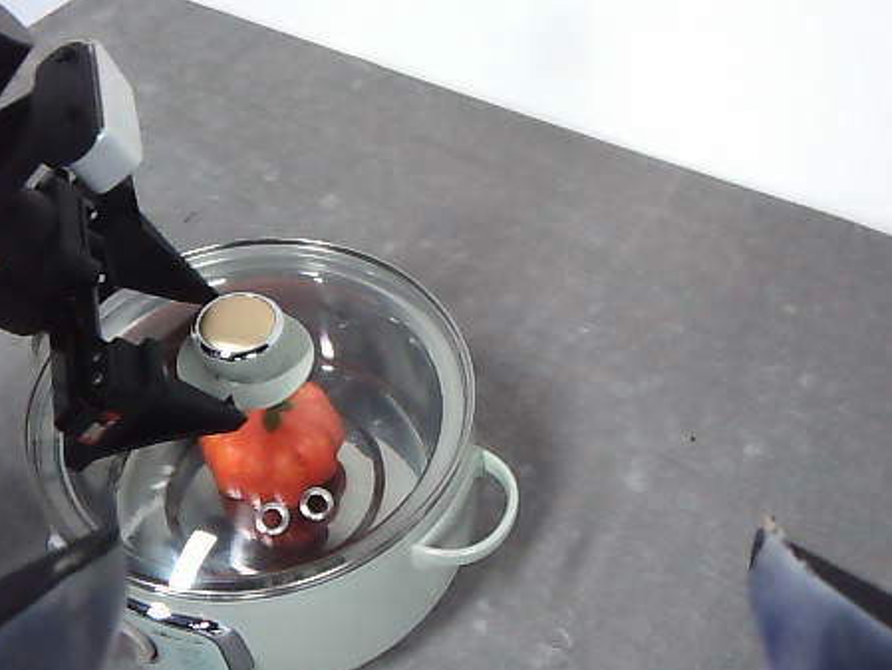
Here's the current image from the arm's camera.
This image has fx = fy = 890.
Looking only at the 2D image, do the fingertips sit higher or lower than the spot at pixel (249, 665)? higher
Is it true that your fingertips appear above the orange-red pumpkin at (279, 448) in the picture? no
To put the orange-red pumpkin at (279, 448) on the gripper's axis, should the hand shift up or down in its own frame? down
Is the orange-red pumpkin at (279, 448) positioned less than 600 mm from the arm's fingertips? yes
